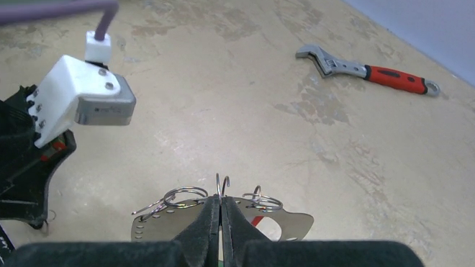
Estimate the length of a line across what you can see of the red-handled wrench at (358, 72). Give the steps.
Physical span ≈ 24.7 cm
Edges: (296, 53), (432, 96)
Span in pixels = √((432 − 296)² + (96 − 53)²) = 143 px
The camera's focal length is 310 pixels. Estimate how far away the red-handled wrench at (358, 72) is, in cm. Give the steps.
Depth = focal length × physical span ÷ span in pixels = 310 × 24.7 ÷ 143 = 53.5 cm
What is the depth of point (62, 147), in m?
0.24
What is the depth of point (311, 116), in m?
0.47
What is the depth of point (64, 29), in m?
0.49
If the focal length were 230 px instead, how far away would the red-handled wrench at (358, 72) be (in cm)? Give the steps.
Depth = focal length × physical span ÷ span in pixels = 230 × 24.7 ÷ 143 = 39.7 cm
